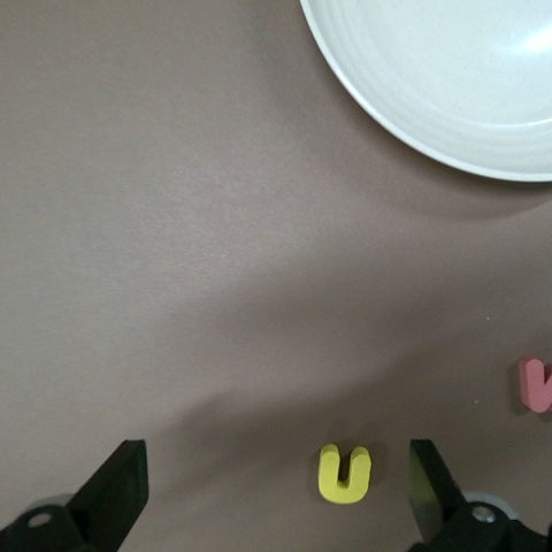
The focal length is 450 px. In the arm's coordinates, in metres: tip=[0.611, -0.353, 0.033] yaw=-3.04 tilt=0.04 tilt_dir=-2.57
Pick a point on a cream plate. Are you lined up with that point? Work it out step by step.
Cream plate: pixel (506, 89)
Where the gripper would land: (282, 408)
Error right in the image ≈ 0.104 m
Error up in the image ≈ 0.143 m
Image right, in the arm's axes = (cos(yaw), sin(yaw)) = (cos(-3.04), sin(-3.04)) = (-0.995, -0.101)
Image up, in the arm's axes = (-sin(yaw), cos(yaw)) = (0.101, -0.995)
Move = error right × image right + error up × image up = 0.104 × (-0.995, -0.101) + 0.143 × (0.101, -0.995) = (-0.089, -0.153) m
New position = tip + move = (0.611, -0.353) + (-0.089, -0.153) = (0.522, -0.506) m
Distance to move = √((-0.089)² + (-0.153)²) = 0.177 m
Lined up (within 0.02 m)? 0.177 ≥ 0.02, so no
